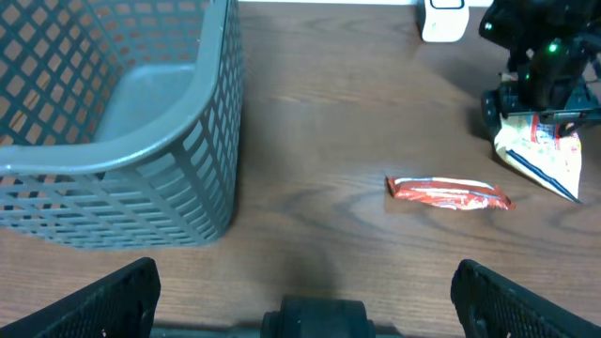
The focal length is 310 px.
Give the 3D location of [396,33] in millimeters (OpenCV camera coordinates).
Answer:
(208, -300, 671)

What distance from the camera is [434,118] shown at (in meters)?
0.540

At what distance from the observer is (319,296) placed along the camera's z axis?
38.6cm

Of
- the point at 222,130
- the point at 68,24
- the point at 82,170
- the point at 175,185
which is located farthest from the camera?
the point at 68,24

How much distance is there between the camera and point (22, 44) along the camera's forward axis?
37.8cm

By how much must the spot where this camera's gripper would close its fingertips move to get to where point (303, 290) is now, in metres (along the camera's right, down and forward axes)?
(0.002, 0.122, 0.295)

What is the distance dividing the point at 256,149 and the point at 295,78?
183mm

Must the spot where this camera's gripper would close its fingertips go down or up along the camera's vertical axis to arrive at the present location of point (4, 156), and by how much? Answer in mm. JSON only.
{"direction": "up", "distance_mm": 41}

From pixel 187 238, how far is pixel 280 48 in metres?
0.448

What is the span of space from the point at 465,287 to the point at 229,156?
12.22 inches

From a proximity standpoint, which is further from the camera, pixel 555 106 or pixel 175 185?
pixel 555 106

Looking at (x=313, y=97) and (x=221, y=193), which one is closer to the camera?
(x=221, y=193)

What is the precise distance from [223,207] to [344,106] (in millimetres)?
304

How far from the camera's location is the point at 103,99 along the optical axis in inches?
20.98

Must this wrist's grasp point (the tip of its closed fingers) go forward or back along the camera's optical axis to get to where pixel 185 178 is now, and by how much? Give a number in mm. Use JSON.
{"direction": "forward", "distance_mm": 161}

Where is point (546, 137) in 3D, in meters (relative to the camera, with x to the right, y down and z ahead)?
(0.369, -0.048, 0.457)

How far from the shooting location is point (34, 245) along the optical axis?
428 mm

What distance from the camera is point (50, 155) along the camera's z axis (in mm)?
179

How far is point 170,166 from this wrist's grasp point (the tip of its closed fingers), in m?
0.172

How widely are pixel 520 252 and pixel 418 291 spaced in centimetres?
15.8

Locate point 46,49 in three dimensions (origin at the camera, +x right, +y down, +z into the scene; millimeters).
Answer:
(-353, -165, 416)

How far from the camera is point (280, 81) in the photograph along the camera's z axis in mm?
594

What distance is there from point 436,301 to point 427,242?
0.077 metres

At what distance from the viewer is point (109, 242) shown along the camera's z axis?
0.377 meters

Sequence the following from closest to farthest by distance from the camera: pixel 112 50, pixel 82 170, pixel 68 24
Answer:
1. pixel 82 170
2. pixel 68 24
3. pixel 112 50

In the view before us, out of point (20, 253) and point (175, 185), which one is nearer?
point (175, 185)

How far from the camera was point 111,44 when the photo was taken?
0.541 meters
